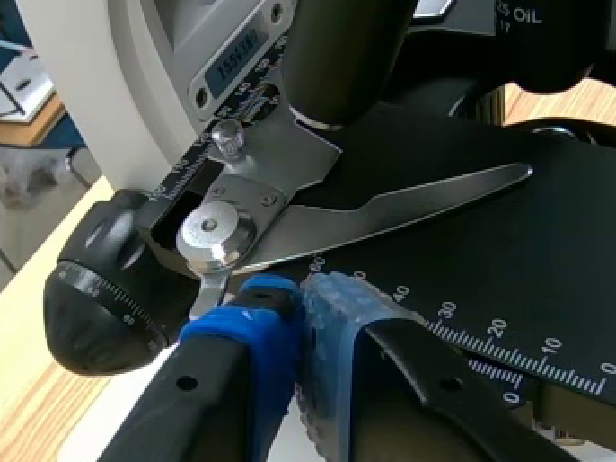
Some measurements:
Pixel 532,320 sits 13.0 cm from the camera.
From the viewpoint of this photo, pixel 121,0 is 16.7 cm away.
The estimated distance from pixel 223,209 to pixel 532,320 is 6.7 cm.
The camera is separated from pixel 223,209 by 15.5 cm.
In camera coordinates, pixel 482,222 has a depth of 14.6 cm.
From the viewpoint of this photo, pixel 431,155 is 16.0 cm away.
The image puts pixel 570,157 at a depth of 15.1 cm.
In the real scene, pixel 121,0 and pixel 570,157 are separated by 10.5 cm, point to point.
